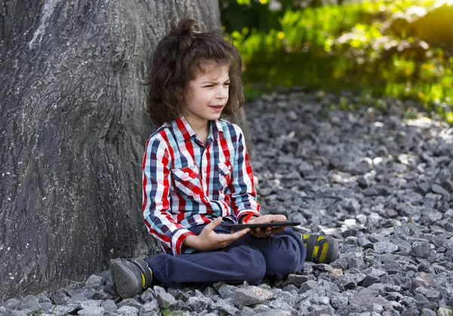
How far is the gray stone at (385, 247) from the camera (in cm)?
318.6
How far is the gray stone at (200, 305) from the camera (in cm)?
253.1
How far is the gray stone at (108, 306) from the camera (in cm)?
256.4
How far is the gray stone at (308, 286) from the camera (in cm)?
270.5
